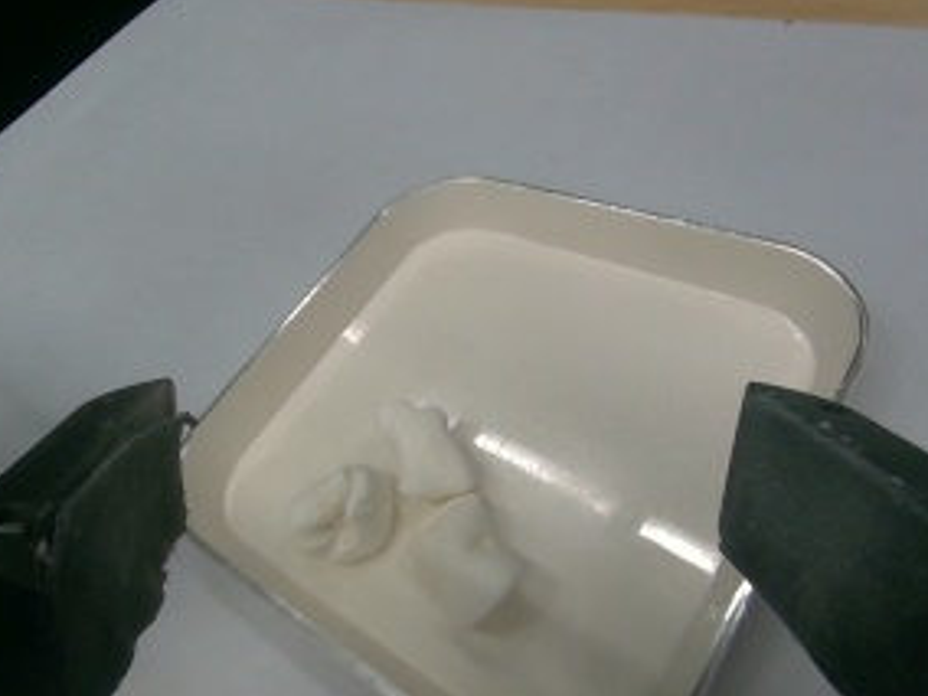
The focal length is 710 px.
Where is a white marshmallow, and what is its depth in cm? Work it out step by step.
Pixel: (432, 465)
Endpoints: (413, 407), (441, 498)
Span in pixels = sqrt((441 - 413)^2 + (498 - 407)^2) = 95 px
Real span: about 2.5 cm
Distance = focal length * real span / span in pixels = 710 * 2.5 / 95 = 18.7 cm
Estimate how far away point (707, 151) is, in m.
0.243
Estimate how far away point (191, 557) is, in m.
0.211
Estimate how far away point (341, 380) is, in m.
0.232
